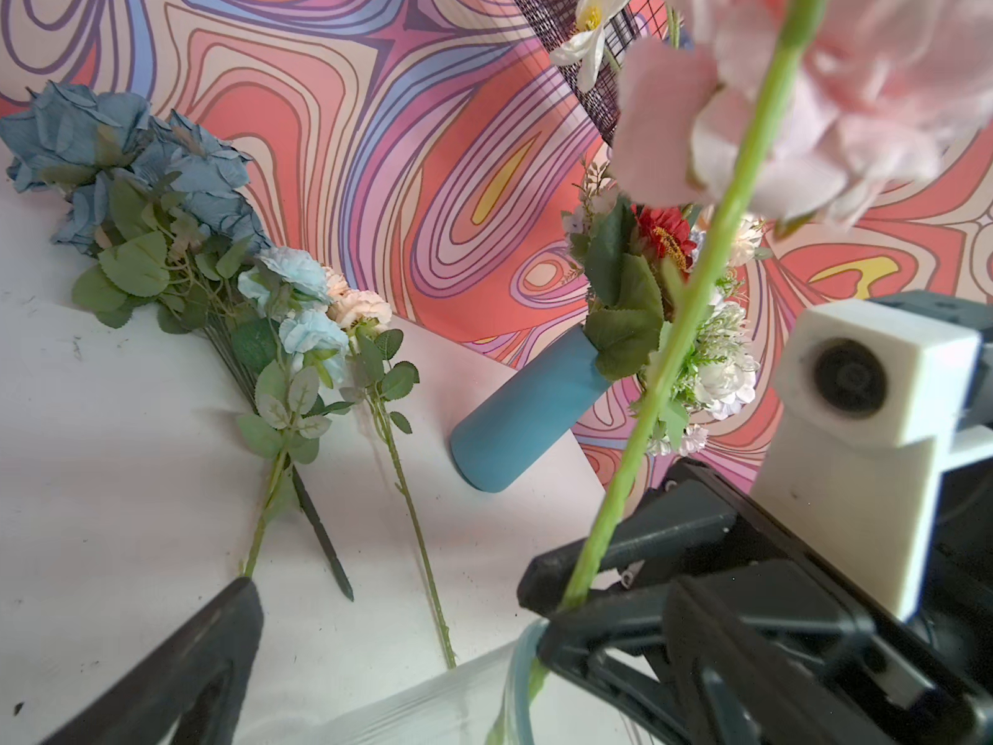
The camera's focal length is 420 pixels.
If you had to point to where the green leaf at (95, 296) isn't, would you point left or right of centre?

right

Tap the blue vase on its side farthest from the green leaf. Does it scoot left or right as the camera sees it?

left

